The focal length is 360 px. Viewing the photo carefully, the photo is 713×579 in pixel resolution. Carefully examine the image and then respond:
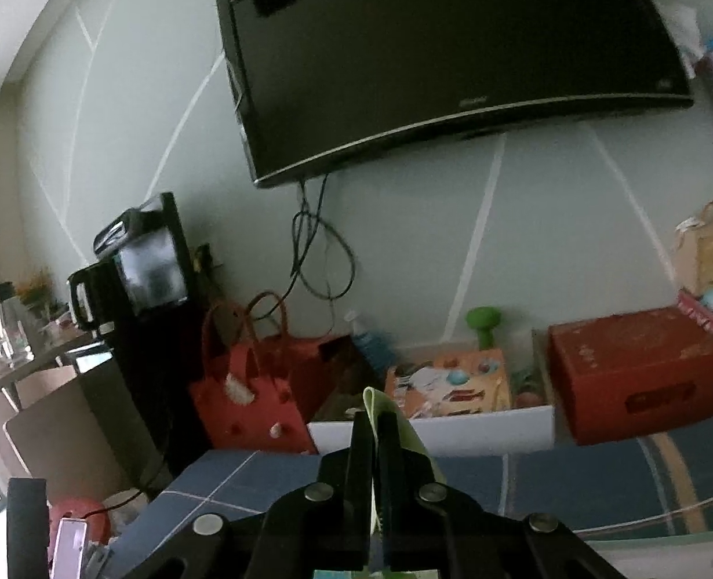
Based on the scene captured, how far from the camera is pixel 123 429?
0.720 metres

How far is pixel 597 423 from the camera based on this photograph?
1.436 ft

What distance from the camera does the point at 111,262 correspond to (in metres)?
0.700

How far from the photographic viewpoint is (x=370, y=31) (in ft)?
1.758

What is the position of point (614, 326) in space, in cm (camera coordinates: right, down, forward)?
(52.2, 6.1, 58.4)

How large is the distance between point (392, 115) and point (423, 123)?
2.24 inches

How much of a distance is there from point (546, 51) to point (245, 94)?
1.921ft

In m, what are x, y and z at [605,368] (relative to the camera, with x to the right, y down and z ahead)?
(0.399, 0.117, 0.461)

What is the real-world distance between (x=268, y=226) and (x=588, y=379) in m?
0.771

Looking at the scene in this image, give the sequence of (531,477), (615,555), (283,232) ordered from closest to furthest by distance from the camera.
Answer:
(615,555) < (531,477) < (283,232)

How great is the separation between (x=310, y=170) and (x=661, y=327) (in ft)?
2.473

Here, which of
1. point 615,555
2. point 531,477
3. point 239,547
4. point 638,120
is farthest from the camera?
point 638,120

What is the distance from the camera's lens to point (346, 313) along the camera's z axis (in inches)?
33.56

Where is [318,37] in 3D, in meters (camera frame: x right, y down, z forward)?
(-0.077, -0.498, 0.571)

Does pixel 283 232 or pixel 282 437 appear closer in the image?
pixel 282 437

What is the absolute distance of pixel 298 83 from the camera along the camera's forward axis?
0.610 metres

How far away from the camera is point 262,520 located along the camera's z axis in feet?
0.217

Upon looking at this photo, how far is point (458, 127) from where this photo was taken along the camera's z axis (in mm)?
535

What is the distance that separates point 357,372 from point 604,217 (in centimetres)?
64.3

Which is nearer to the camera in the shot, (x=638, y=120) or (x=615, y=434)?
(x=615, y=434)

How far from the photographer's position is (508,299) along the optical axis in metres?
0.722

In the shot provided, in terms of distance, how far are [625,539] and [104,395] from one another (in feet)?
3.553
